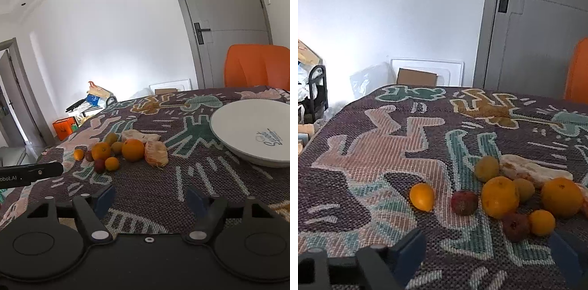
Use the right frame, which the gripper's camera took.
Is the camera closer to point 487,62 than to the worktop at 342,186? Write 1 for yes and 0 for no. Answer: 0
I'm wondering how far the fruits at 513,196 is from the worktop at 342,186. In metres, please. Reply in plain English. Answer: A string stretched from the worktop at 342,186 to the fruits at 513,196 would measure 0.174 m.
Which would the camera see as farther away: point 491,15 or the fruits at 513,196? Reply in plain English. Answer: Between the fruits at 513,196 and point 491,15, the one that lies farther from the camera is point 491,15.
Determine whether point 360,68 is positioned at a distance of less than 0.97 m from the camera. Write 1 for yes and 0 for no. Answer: 0
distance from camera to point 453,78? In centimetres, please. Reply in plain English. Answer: Seen from the camera, point 453,78 lies at a depth of 176.0 cm.
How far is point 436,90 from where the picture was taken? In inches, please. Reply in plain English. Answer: In camera coordinates, point 436,90 has a depth of 22.3 in.
